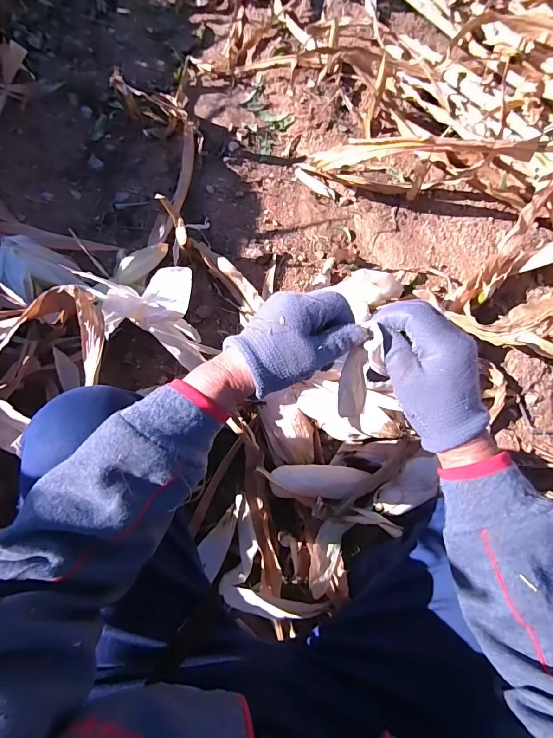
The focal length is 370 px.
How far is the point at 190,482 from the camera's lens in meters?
0.268

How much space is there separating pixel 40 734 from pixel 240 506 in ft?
1.771

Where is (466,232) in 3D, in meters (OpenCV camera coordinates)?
(0.481, -0.345, 0.929)

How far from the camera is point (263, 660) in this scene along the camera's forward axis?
13.92 inches

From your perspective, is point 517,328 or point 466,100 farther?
point 466,100

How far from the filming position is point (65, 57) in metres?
1.076

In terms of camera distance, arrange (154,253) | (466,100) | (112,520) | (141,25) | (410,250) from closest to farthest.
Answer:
(112,520)
(154,253)
(410,250)
(466,100)
(141,25)

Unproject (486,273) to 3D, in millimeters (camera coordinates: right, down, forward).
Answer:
(471, -214, 821)

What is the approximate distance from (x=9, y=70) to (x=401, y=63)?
1004 millimetres

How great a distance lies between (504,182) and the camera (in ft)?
3.179

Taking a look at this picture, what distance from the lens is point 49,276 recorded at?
0.714 metres

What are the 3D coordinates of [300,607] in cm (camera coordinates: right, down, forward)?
(4.0, 39.5, 60.7)

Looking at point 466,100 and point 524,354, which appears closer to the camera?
point 524,354

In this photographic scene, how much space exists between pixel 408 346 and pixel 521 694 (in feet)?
0.803

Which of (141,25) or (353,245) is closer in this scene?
(353,245)

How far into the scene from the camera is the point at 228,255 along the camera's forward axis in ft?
2.954

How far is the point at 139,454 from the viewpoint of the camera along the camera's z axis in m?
0.245

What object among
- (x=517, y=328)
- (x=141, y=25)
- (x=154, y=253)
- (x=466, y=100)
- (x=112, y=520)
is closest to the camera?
(x=112, y=520)

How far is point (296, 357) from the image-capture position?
0.910 feet

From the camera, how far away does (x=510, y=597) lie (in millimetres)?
244

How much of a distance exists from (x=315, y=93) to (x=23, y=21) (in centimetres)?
89.5

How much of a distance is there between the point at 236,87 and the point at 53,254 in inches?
30.91

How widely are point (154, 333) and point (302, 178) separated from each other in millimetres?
630
